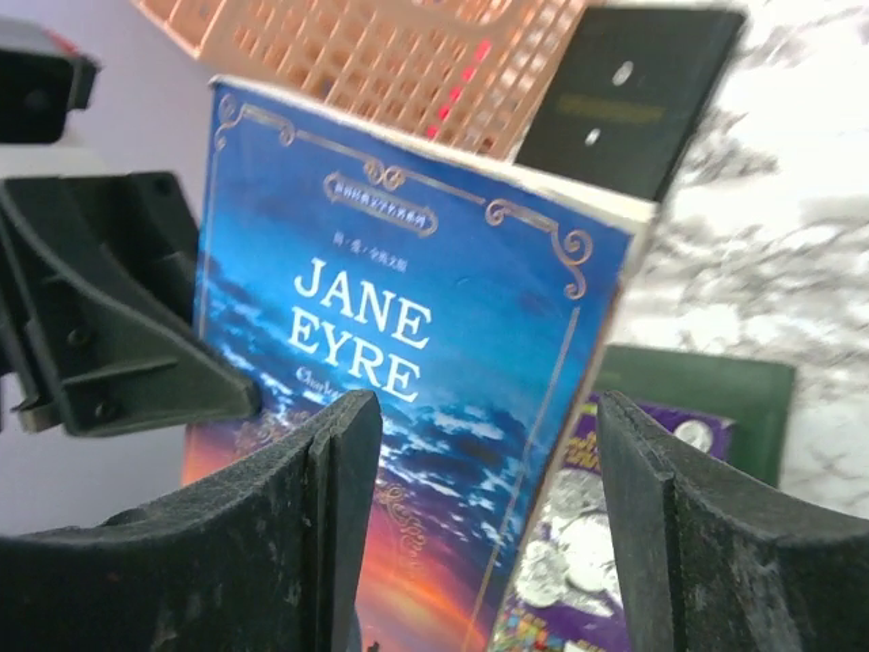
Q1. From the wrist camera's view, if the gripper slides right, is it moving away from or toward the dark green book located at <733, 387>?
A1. Toward.

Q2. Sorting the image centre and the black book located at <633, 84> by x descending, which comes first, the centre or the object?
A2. The object.

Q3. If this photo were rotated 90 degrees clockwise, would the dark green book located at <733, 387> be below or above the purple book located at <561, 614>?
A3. Below.

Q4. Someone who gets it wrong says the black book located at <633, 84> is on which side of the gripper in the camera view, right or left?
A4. Left.

